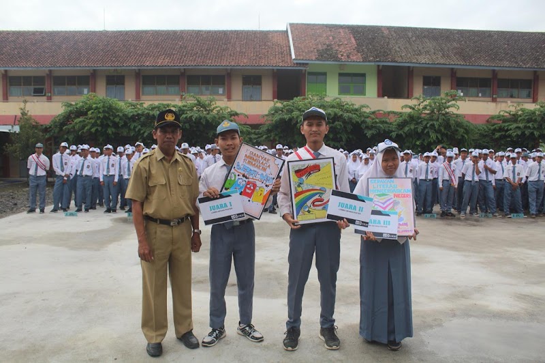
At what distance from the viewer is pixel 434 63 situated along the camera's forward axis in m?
25.5

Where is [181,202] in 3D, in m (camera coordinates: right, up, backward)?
(-0.82, -0.19, -3.73)

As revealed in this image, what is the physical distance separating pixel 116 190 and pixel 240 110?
1215cm

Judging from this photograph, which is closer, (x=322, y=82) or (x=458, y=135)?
(x=458, y=135)

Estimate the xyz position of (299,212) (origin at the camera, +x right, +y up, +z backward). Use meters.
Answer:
(0.24, -0.28, -3.73)

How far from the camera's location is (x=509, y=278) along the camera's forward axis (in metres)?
6.05

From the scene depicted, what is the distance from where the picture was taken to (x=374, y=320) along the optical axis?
12.4ft

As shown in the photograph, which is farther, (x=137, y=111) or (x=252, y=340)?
(x=137, y=111)

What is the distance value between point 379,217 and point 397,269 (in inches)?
20.2

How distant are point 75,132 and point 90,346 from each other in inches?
758

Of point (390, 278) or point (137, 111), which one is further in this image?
point (137, 111)

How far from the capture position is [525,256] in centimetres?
745

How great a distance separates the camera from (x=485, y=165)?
12.8 metres

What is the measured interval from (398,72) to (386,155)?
2697cm

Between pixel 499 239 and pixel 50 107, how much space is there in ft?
78.2

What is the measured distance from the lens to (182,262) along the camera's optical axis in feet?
12.4

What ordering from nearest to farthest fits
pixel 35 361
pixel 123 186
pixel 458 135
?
pixel 35 361 < pixel 123 186 < pixel 458 135

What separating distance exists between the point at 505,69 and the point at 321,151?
91.7ft

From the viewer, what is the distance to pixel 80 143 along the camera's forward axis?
20.8m

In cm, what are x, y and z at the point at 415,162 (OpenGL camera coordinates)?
(497, 67, -1427)

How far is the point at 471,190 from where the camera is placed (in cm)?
1291

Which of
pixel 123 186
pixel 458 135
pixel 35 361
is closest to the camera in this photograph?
pixel 35 361

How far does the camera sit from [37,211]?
1244cm
